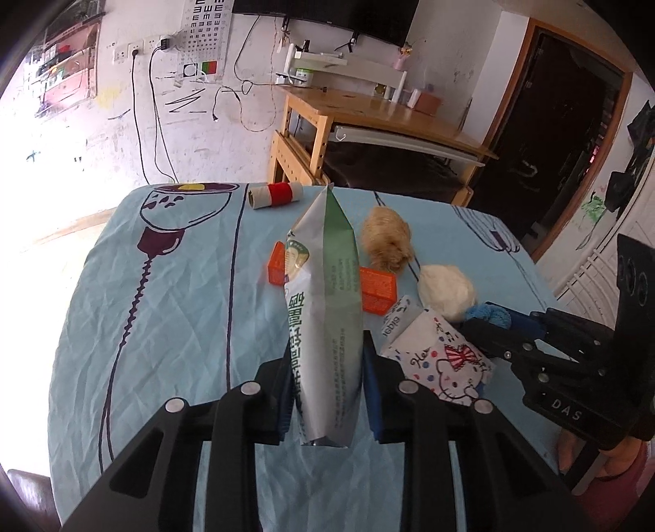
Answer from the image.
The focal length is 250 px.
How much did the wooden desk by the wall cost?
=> Can't tell from the photo.
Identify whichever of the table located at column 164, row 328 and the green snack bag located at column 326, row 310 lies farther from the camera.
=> The table.
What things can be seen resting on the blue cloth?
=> A green and white bag, an orange basket-like container, a red and cream cylinder, a brown fluffy ball, a cream ball, a blue bundle and a white packet with a cartoon cat.
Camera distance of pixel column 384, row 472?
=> 0.111 meters.
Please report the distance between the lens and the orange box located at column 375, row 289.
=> 0.171 meters.
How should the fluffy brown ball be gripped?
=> Gently, without squeezing it hard.
